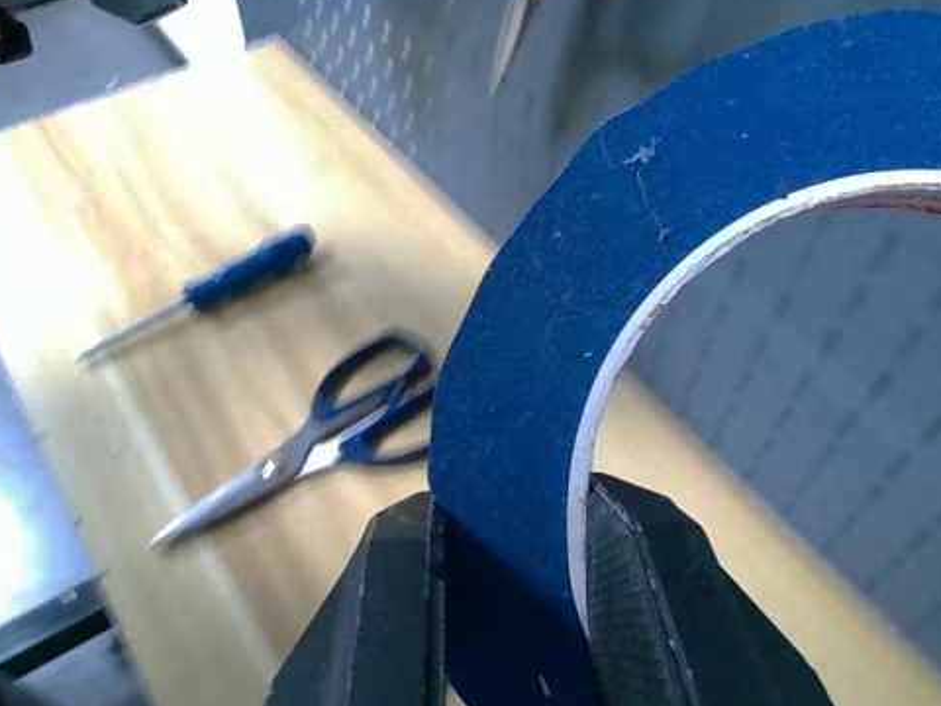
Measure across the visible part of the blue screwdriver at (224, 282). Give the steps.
Actual size ≈ 15.6 cm
Edge pixels: (79, 355), (312, 239)
Apparent size = √((312 − 79)² + (355 − 239)²) = 260 px
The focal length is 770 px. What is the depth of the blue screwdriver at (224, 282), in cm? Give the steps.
Depth = focal length × actual size / apparent size = 770 × 15.6 / 260 = 46.2 cm
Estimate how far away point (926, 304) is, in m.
0.26
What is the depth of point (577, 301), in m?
0.10
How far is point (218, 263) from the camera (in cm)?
48.9
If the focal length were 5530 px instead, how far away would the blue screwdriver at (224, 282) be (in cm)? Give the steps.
Depth = focal length × actual size / apparent size = 5530 × 15.6 / 260 = 331.8 cm
